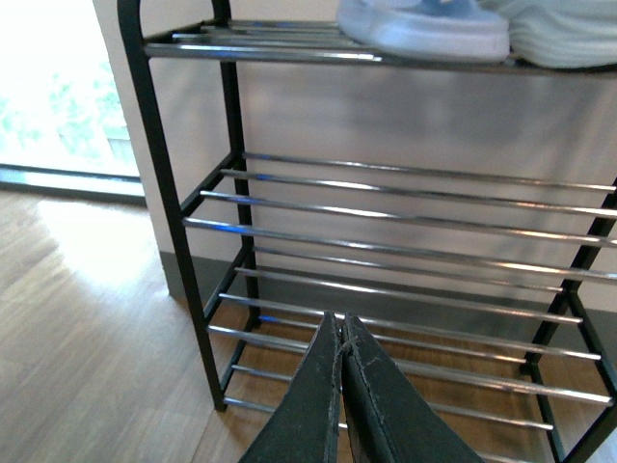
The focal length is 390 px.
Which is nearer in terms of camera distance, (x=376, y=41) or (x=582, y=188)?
(x=376, y=41)

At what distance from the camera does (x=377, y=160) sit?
0.525 metres

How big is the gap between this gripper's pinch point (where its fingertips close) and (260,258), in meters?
0.607

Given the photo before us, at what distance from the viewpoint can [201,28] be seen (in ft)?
1.300

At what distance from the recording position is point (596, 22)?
0.727 feet

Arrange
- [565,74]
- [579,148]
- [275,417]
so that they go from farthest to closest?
[579,148] > [565,74] > [275,417]

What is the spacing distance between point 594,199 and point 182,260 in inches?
21.12

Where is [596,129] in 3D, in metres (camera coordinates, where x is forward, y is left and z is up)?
(0.454, -0.344, 0.127)

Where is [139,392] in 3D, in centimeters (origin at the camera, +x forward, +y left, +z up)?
(64.7, 28.8, -26.5)

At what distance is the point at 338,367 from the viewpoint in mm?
77

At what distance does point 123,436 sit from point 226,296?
0.929 feet

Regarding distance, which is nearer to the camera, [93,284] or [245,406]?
[245,406]

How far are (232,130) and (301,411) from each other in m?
0.486

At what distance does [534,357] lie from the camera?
2.154 ft

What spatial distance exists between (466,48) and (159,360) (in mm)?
683

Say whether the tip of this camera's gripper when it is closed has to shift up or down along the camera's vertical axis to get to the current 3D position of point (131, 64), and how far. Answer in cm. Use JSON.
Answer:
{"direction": "up", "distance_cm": 16.7}

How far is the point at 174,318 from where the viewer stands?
2.569ft

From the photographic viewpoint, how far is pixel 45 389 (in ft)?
2.142

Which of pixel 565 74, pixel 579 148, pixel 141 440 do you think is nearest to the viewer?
pixel 565 74

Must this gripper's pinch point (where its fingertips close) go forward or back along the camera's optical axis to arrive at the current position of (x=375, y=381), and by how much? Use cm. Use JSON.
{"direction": "back", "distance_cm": 2.8}

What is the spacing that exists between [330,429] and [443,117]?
18.93 inches

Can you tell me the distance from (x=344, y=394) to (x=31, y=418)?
739mm

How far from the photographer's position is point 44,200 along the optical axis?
1.220 metres

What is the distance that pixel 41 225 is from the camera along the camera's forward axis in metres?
1.094

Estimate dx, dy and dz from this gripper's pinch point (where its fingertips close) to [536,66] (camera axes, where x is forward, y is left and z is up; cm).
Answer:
(15.3, -14.4, 13.6)

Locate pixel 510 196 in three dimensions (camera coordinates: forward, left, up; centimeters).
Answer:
(52.3, -27.6, 5.5)

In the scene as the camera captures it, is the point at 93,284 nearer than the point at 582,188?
No
